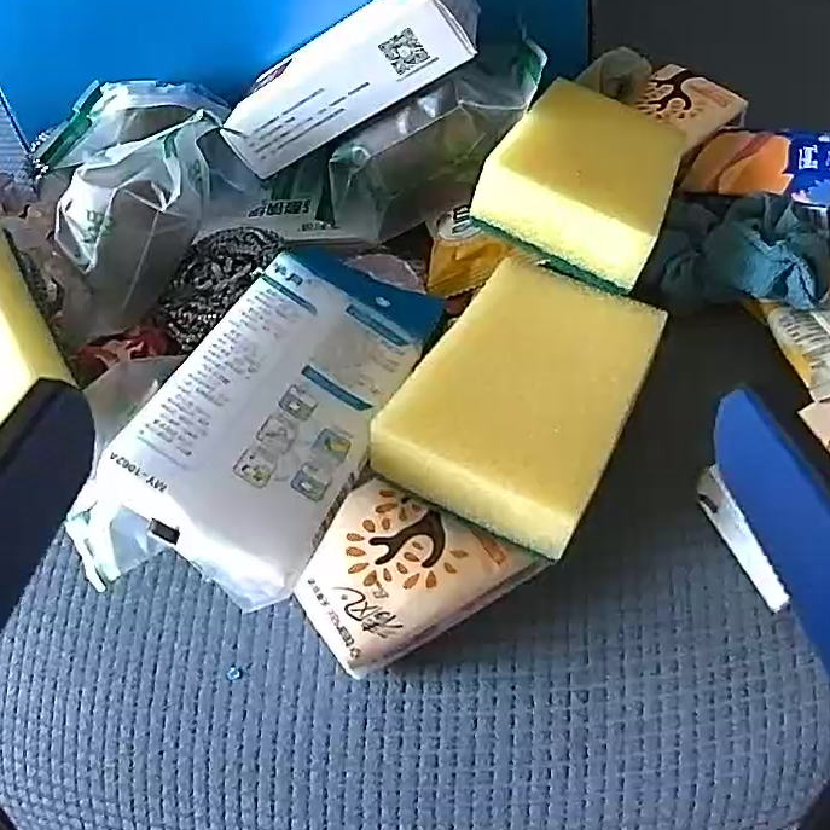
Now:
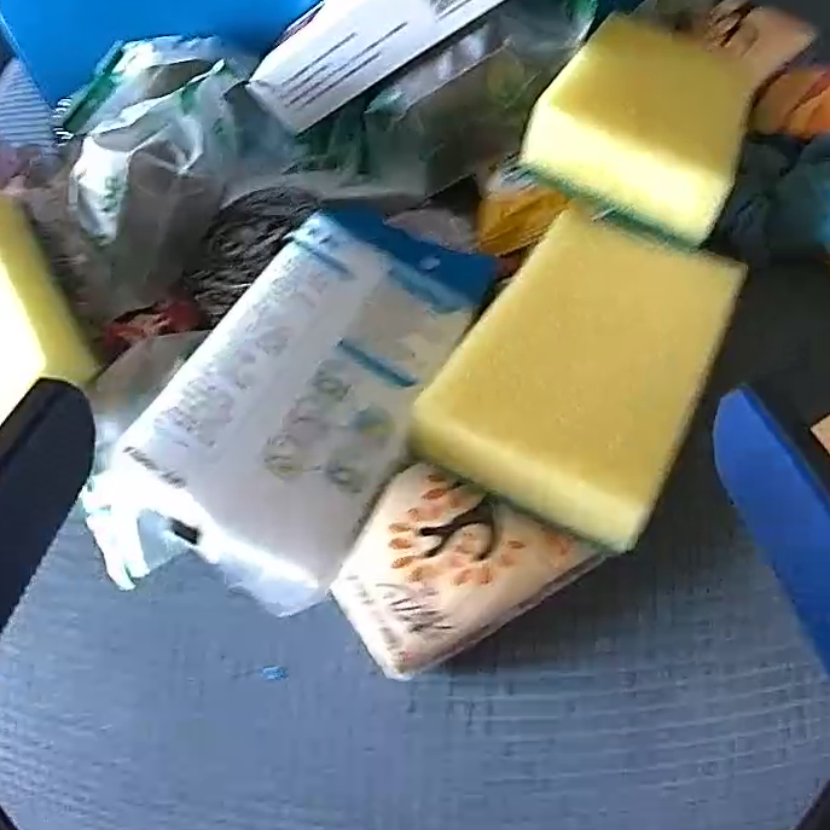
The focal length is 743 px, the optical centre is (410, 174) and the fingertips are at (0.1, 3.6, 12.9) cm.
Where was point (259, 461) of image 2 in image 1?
[232, 470]
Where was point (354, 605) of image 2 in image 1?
[312, 606]
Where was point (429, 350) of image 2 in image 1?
[384, 378]
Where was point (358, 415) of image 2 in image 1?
[320, 433]
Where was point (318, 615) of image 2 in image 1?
[281, 612]
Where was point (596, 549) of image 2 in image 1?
[534, 558]
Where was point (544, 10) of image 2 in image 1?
[496, 74]
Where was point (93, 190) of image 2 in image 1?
[77, 222]
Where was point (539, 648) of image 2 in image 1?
[481, 649]
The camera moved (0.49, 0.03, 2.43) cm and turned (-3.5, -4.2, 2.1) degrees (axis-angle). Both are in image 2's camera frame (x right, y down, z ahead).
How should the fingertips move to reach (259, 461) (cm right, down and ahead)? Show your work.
Match in image 1: (232, 470)
Lens distortion: too large to triangulate
Depth ≈ 16.2 cm
Right of the camera ≈ -3.5 cm
Down from the camera ≈ 6.7 cm
Offset = (right, down, depth) - fingertips = (-3.5, 6.7, 16.2) - (0.1, 3.6, 12.9) = (-3.6, 3.1, 3.3) cm
Is that point where the fingertips would close? no
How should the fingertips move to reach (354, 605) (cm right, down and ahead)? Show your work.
Match in image 1: (312, 606)
Lens distortion: too large to triangulate
Depth ≈ 17.0 cm
Right of the camera ≈ -1.5 cm
Down from the camera ≈ 11.3 cm
Offset = (right, down, depth) - fingertips = (-1.5, 11.3, 17.0) - (0.1, 3.6, 12.9) = (-1.6, 7.7, 4.1) cm
Is that point where the fingertips would close? no
